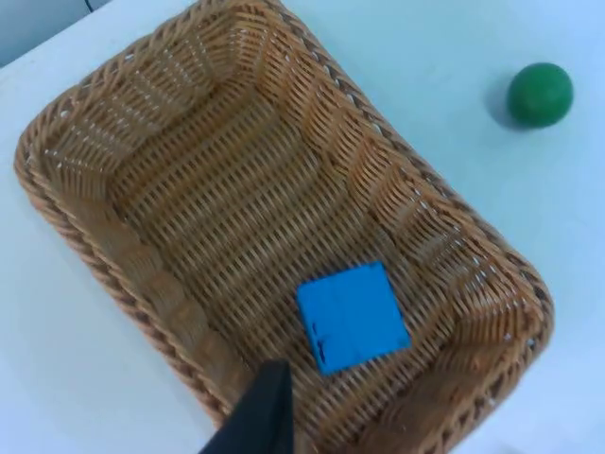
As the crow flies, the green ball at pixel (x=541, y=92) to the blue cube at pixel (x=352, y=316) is 0.201 metres.
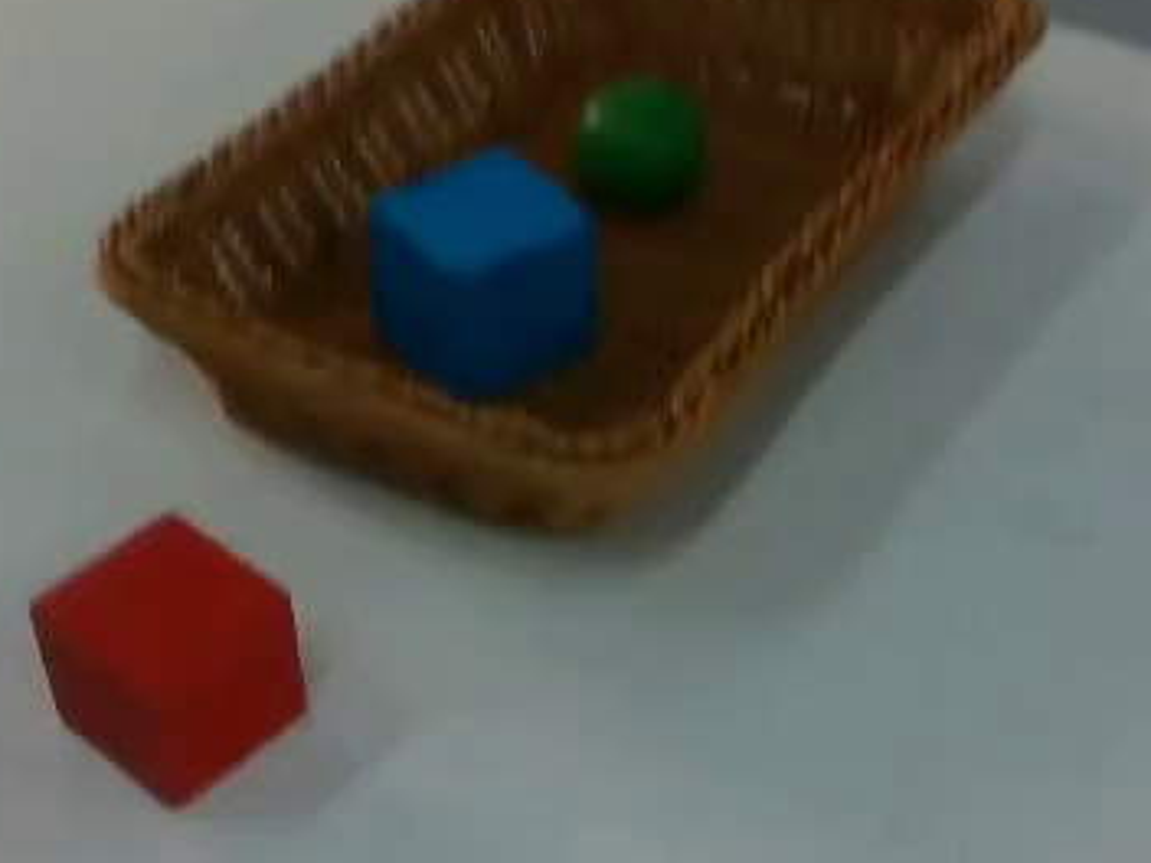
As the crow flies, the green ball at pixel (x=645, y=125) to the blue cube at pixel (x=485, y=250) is 0.105 metres.
